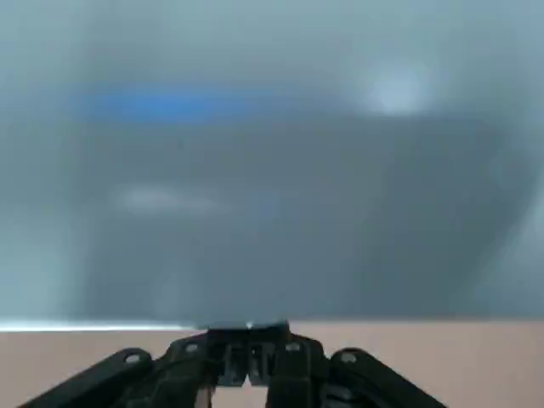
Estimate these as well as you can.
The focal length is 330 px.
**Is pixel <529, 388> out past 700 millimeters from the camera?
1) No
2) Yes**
1

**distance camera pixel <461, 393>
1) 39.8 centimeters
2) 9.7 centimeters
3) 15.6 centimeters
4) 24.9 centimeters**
1

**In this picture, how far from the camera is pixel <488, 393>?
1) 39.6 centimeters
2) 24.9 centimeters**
1

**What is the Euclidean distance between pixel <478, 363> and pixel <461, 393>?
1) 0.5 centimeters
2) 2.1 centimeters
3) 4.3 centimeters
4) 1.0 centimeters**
3

